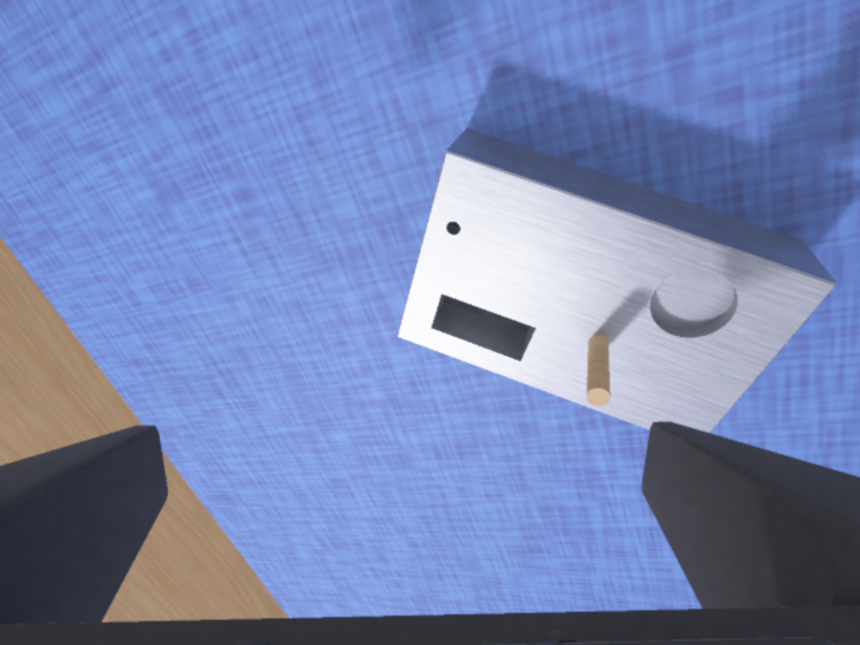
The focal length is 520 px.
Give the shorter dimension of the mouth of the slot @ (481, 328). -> 14mm.
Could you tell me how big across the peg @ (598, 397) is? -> 6mm.
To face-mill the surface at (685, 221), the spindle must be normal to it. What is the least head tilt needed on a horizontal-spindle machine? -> 0 deg.
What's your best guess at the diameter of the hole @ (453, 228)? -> 4mm.
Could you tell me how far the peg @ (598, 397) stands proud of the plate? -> 24mm.
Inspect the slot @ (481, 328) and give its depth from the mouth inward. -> 17mm.
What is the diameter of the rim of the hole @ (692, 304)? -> 21mm.
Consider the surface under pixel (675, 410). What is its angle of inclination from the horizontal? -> 0 deg.
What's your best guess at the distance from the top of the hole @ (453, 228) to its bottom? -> 7mm.
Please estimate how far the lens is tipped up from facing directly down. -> 36 deg.
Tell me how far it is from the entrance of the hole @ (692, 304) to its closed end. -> 5mm.
